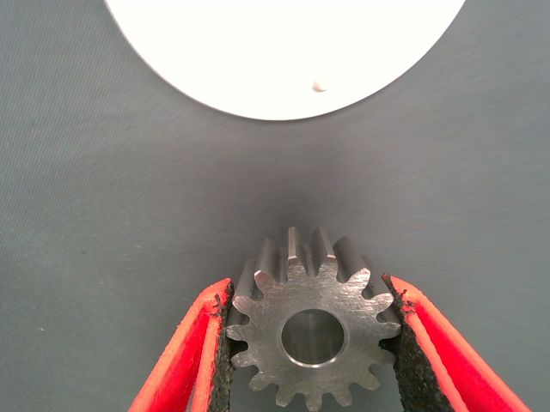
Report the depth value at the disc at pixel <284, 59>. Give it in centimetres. Looks like 11 cm.
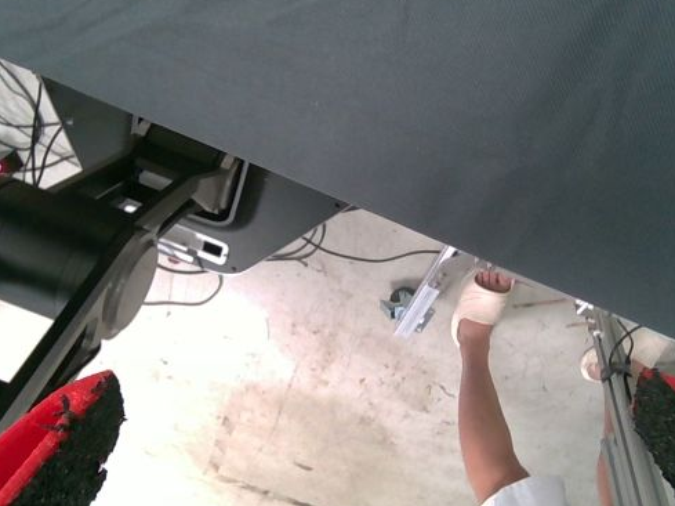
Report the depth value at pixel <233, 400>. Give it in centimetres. Looks like 157 cm.
